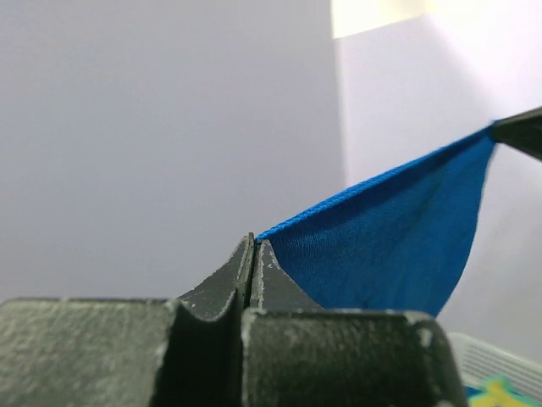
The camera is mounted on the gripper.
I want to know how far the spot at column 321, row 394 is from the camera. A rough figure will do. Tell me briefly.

Around 29 millimeters.

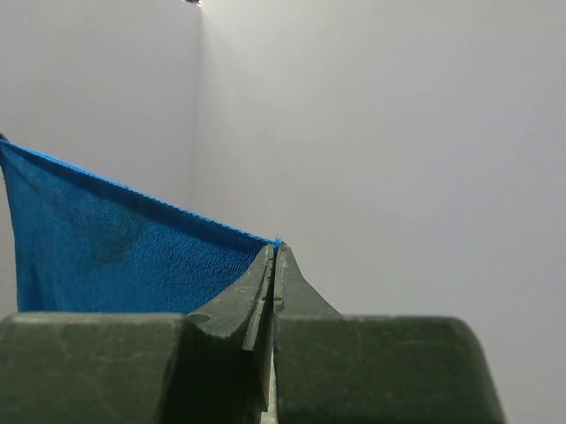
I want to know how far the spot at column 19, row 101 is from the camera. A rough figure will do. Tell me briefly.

Around 696 millimeters.

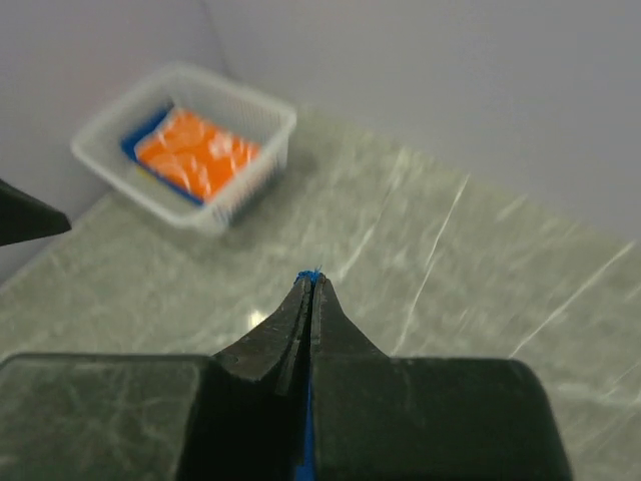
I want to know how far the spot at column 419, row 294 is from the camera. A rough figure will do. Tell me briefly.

Around 545 millimeters.

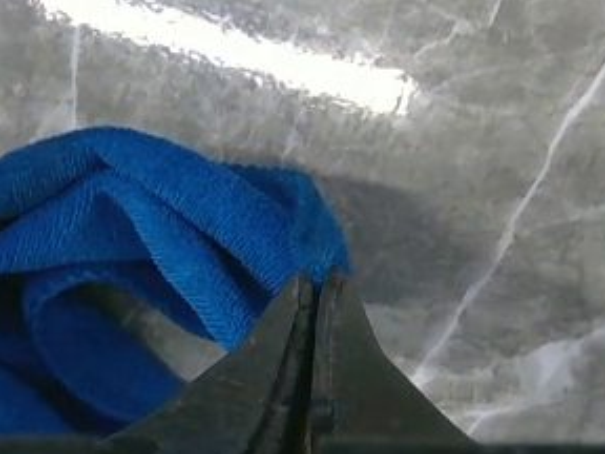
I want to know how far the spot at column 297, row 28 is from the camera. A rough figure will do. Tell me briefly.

Around 224 millimeters.

